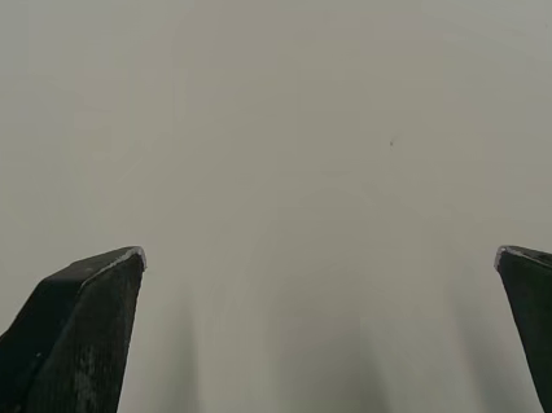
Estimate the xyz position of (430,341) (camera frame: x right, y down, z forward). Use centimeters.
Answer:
(4.1, 3.6, 13.3)

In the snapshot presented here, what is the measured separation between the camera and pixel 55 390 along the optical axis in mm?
61

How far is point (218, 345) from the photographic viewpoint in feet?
0.427

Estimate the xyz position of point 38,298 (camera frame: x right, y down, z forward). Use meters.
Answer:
(-0.033, 0.013, 0.071)

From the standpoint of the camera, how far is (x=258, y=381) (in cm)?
12.5

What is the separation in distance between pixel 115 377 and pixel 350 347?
67mm

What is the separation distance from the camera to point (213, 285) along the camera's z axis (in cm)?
14.0

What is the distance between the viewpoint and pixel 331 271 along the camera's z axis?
0.144 metres

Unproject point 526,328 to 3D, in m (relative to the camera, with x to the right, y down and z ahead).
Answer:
(0.045, 0.022, 0.090)

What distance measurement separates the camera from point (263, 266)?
0.473 ft

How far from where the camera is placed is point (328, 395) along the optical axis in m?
0.124

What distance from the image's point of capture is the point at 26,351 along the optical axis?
61 millimetres

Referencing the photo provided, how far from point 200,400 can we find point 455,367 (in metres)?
0.065

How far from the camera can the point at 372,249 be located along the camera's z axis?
14.8 centimetres

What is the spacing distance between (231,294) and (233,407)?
3.0 centimetres
